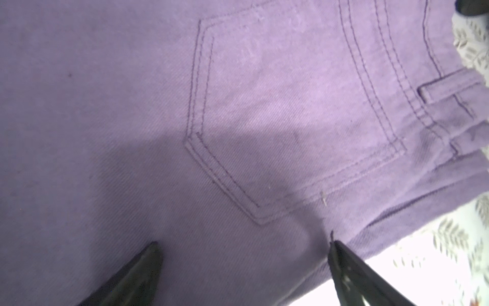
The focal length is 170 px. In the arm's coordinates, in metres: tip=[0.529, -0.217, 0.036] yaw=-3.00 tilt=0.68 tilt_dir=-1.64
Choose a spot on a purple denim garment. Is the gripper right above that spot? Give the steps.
Purple denim garment: at (308, 122)
Where the gripper would land: (243, 252)
Gap right in the picture: about 0.036 m
Gap up in the picture: about 0.068 m
Picture right, in the arm's axes = (cos(yaw), sin(yaw)) = (cos(-3.00), sin(-3.00)) = (-0.990, -0.141)
Picture up, in the arm's axes = (-sin(yaw), cos(yaw)) = (0.141, -0.990)
Move = gap right * picture right + gap up * picture up = 0.036 * (-0.990, -0.141) + 0.068 * (0.141, -0.990) = (-0.026, -0.072) m
Target = tip + move = (0.529, -0.217) + (-0.026, -0.072) = (0.503, -0.289) m
Distance to move = sqrt((-0.026)^2 + (-0.072)^2) = 0.077 m
Lined up (within 0.02 m)? 0.077 >= 0.02, so no
